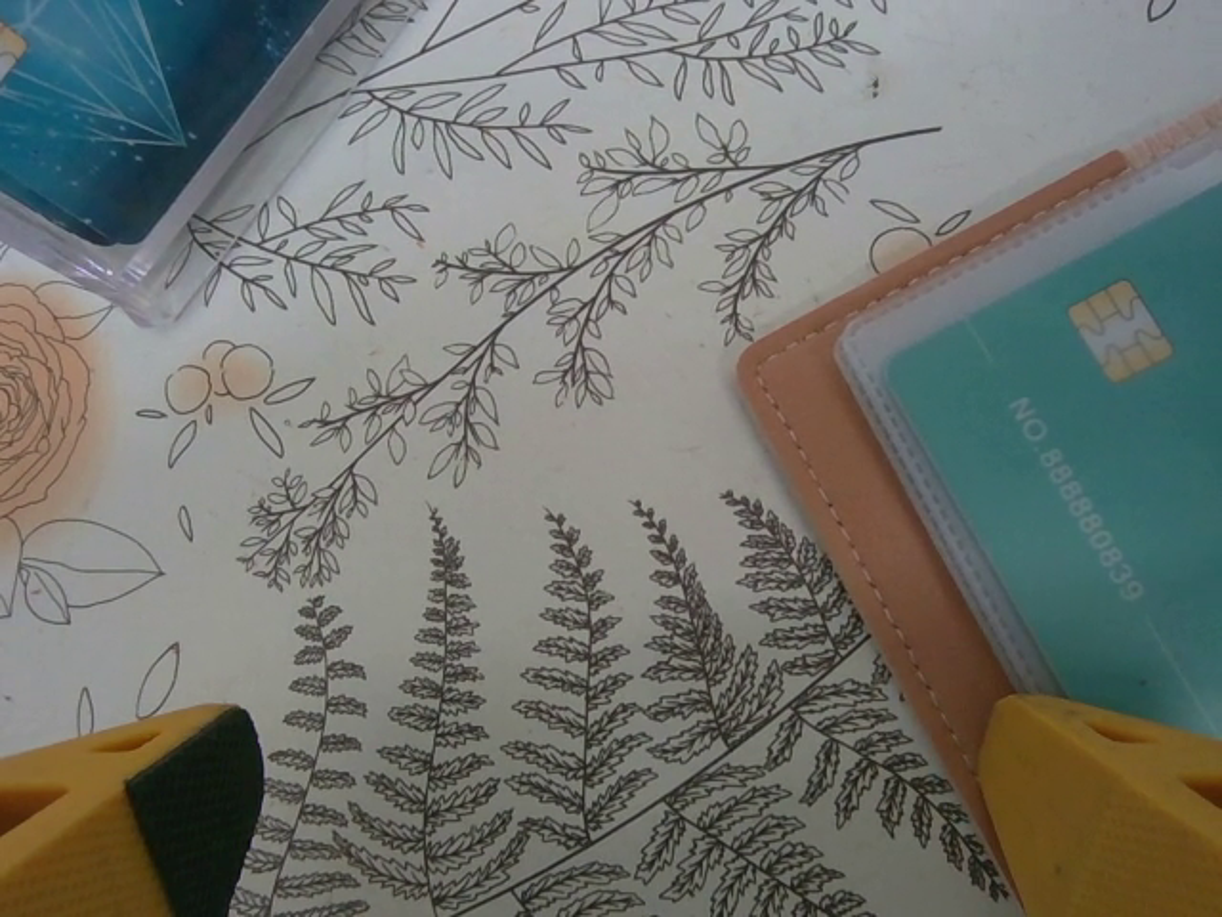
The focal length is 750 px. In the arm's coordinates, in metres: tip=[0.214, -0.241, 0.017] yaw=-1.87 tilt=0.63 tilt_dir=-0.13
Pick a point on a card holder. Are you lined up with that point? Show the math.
Card holder: at (833, 459)
Going straight down, the gripper lands at: (628, 723)
Offset right in the image ≈ 0.030 m
Offset up in the image ≈ 0.035 m
Image right, in the arm's axes = (cos(yaw), sin(yaw)) = (cos(-1.87), sin(-1.87)) = (-0.295, -0.956)
Image up, in the arm's axes = (-sin(yaw), cos(yaw)) = (0.956, -0.295)
Move = offset right * image right + offset up * image up = 0.030 * (-0.295, -0.956) + 0.035 * (0.956, -0.295) = (0.025, -0.039) m
Goal = tip + move = (0.214, -0.241) + (0.025, -0.039) = (0.239, -0.280) m
Distance to move = sqrt(0.025^2 + (-0.039)^2) = 0.046 m
Lined up (within 0.02 m)? 0.046 >= 0.02, so no
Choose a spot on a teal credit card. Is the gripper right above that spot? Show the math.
Teal credit card: at (1062, 409)
Going straight down, the gripper lands at: (628, 723)
Offset right in the image ≈ 0.057 m
Offset up in the image ≈ 0.039 m
Image right, in the arm's axes = (cos(yaw), sin(yaw)) = (cos(-1.87), sin(-1.87)) = (-0.295, -0.956)
Image up, in the arm's axes = (-sin(yaw), cos(yaw)) = (0.956, -0.295)
Move = offset right * image right + offset up * image up = 0.057 * (-0.295, -0.956) + 0.039 * (0.956, -0.295) = (0.020, -0.066) m
Goal = tip + move = (0.214, -0.241) + (0.020, -0.066) = (0.234, -0.307) m
Distance to move = sqrt(0.020^2 + (-0.066)^2) = 0.069 m
Lined up (within 0.02 m)? 0.069 >= 0.02, so no
